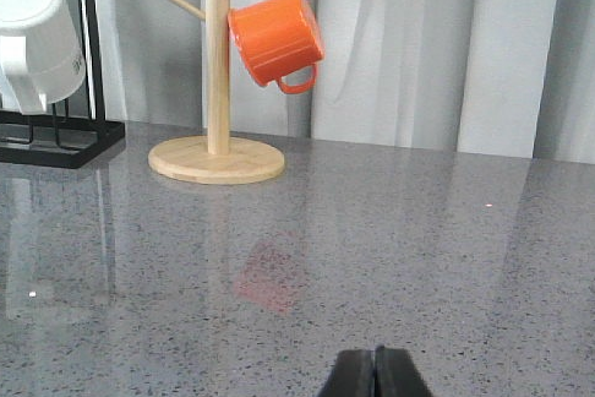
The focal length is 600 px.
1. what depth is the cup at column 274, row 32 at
21.4 in.
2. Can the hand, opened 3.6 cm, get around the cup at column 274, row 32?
No.
